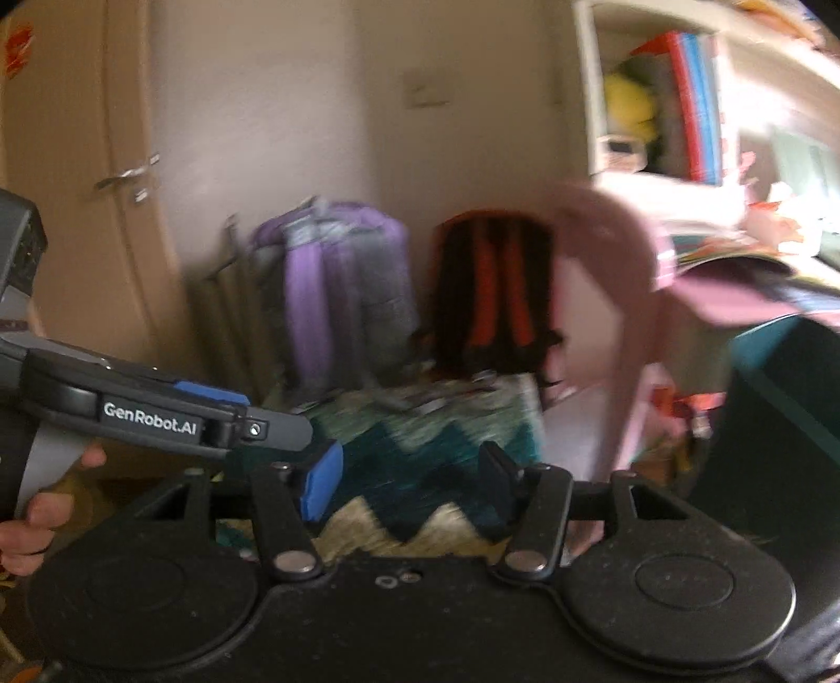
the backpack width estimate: 0.257 m
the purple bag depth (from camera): 0.701 m
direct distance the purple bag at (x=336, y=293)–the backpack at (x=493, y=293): 0.321 m
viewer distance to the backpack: 0.793 m
